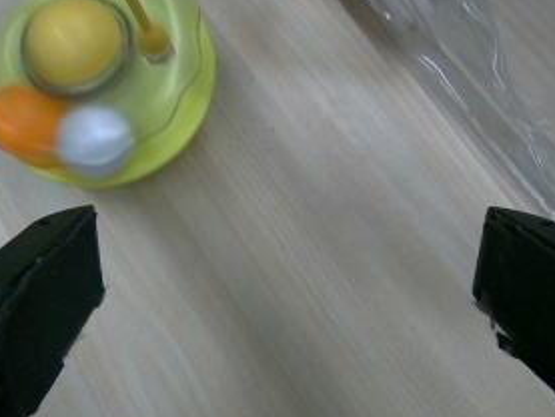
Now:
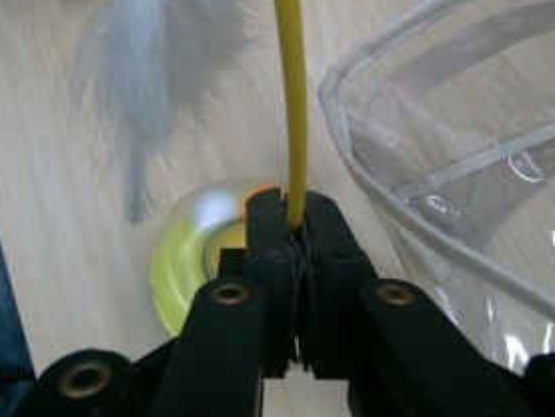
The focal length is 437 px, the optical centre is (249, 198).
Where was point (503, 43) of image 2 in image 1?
out of view
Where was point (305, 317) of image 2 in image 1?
on the gripper
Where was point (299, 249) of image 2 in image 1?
on the gripper
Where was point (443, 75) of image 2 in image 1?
out of view
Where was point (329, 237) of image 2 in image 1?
on the gripper
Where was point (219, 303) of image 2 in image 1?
on the gripper
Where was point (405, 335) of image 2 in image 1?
on the gripper
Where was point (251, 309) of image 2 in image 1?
on the gripper
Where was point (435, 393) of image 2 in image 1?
on the gripper
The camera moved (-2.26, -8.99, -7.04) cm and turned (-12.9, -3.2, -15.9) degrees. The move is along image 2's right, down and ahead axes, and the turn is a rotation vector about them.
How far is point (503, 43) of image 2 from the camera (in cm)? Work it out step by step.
In image 1: out of view, so can't triangulate
Depth by eye ≈ 21.9 cm
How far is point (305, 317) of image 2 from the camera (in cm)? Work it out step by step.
In image 1: it moves with the camera, so can't triangulate
Depth by eye ≈ 8.6 cm
